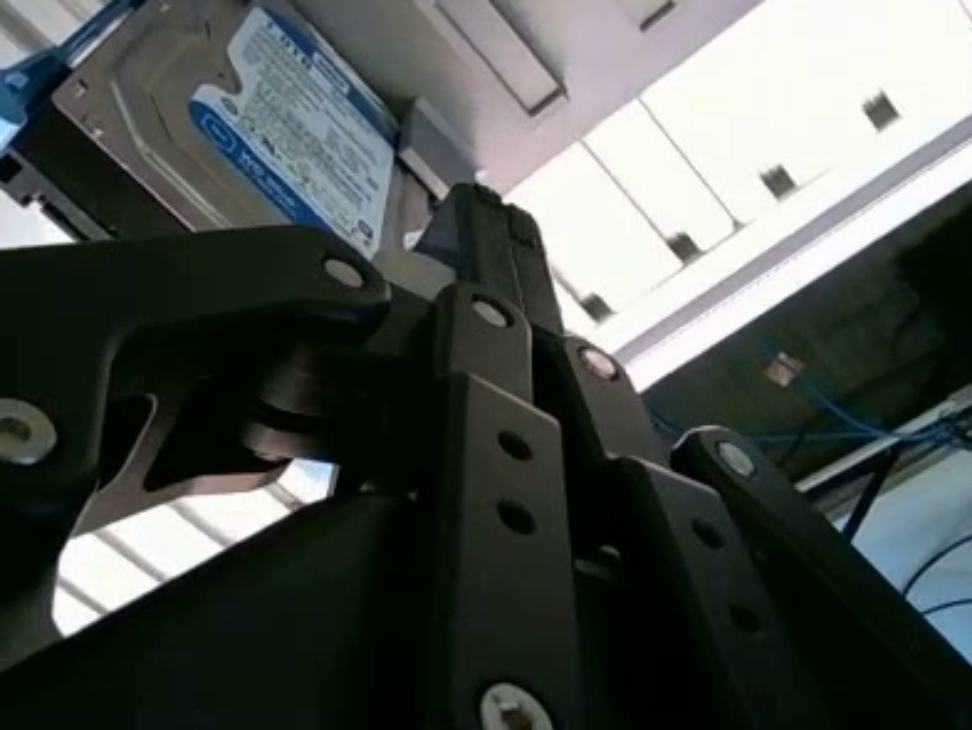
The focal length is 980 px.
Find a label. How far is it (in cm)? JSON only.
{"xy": [305, 129], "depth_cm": 25.4}
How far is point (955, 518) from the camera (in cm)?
131.4
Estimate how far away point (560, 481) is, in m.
0.093
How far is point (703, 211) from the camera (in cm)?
35.1
